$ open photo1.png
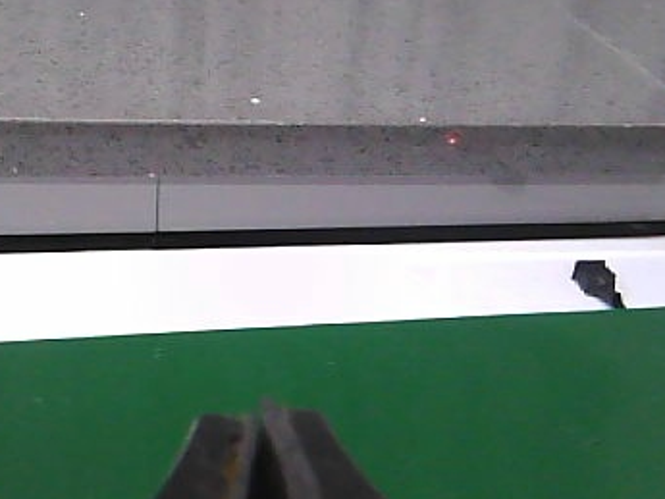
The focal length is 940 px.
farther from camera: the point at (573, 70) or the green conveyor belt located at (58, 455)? point at (573, 70)
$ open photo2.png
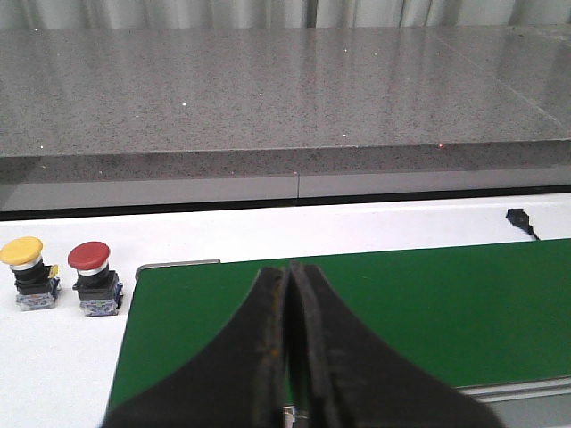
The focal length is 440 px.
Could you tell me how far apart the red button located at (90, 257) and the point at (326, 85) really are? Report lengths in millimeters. 495
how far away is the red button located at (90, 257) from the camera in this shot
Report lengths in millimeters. 426
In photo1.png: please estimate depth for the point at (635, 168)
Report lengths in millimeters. 681
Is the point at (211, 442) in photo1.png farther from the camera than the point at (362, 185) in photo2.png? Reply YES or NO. NO.
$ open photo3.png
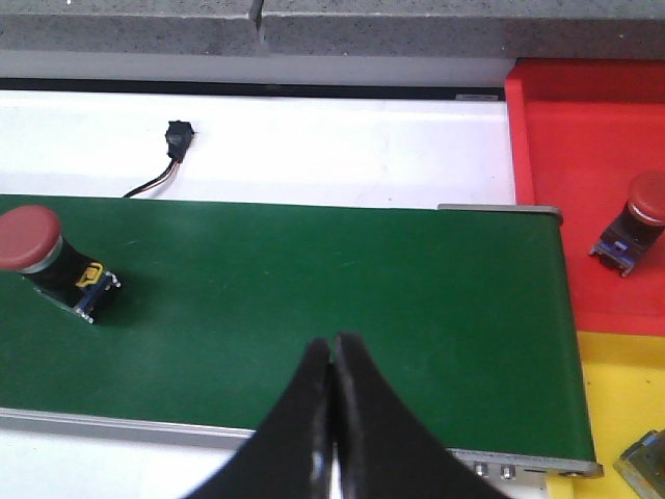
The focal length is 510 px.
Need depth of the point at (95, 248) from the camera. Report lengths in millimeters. 340
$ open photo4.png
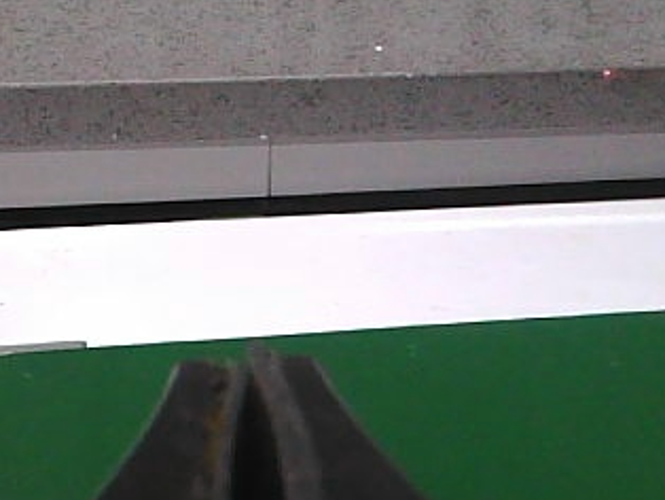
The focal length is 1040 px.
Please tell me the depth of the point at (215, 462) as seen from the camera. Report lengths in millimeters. 91
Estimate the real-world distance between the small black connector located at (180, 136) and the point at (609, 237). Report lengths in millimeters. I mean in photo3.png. 357
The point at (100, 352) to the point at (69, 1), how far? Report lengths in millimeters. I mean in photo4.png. 297
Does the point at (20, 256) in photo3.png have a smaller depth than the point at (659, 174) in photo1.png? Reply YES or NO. YES.
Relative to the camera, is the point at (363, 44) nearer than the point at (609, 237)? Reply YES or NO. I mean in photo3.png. NO.
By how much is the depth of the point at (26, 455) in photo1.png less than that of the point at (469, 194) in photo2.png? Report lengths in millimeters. 280
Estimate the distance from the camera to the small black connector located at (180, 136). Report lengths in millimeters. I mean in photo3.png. 466
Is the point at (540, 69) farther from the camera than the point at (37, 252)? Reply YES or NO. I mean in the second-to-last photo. YES.
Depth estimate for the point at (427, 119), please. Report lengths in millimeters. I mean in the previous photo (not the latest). 469
